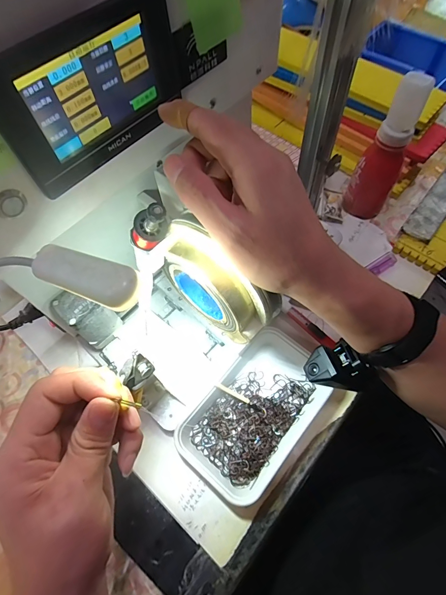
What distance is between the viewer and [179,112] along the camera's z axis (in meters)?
0.239

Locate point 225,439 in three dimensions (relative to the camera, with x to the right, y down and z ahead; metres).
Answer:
(0.003, 0.158, 0.364)

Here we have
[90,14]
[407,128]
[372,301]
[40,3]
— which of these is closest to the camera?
[40,3]

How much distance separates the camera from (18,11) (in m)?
0.165

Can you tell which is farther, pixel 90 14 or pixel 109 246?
pixel 109 246

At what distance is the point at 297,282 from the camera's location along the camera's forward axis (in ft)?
0.728

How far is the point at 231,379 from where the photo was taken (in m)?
0.394

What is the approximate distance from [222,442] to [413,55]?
0.789 metres

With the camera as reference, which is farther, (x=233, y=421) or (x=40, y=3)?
(x=233, y=421)

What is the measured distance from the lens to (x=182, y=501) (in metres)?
0.343

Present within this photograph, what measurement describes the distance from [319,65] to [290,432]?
1.185 ft

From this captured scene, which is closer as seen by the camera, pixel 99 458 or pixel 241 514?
pixel 99 458

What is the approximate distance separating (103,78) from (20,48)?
56 millimetres

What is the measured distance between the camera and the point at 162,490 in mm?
347

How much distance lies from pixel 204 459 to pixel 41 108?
1.118 feet

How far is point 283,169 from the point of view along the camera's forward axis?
214 mm

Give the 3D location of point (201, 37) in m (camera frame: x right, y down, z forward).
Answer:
(-0.016, -0.199, 0.250)

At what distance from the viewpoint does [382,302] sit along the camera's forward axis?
249mm

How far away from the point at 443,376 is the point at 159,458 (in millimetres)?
292

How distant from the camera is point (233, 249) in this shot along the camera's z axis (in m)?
0.207

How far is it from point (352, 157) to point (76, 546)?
1.944ft

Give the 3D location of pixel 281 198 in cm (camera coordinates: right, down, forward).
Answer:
(3.7, -6.3, 20.9)

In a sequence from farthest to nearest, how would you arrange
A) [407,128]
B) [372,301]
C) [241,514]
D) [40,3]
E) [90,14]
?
[407,128] > [241,514] > [372,301] > [90,14] > [40,3]
